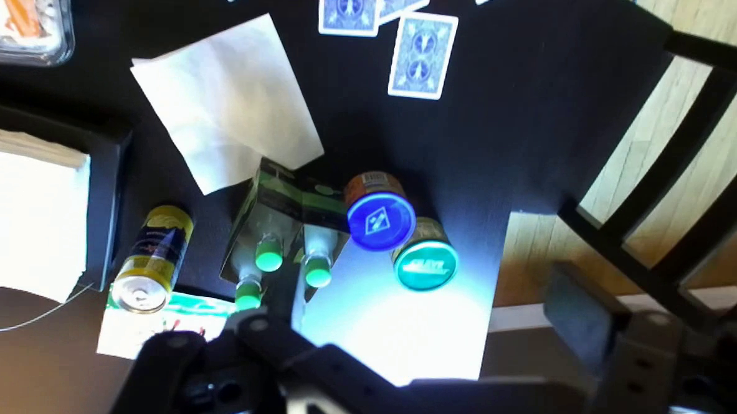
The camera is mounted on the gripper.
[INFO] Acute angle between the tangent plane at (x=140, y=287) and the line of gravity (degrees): 87 deg
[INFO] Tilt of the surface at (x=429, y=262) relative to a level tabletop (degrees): 1 deg
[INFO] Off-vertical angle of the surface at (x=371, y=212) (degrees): 82 deg
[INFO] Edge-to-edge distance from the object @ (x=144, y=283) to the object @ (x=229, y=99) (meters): 0.032 m
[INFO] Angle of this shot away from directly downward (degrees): 32 deg
